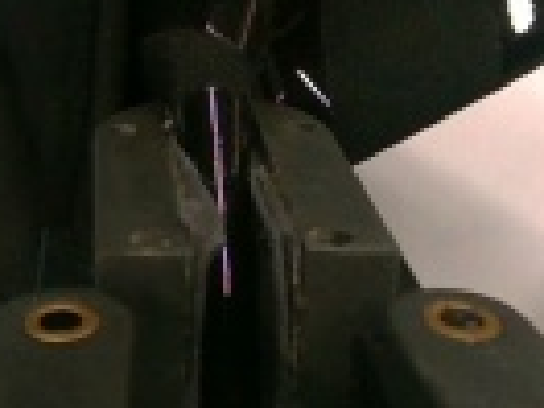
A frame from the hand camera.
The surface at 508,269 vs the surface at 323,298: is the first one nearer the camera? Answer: no
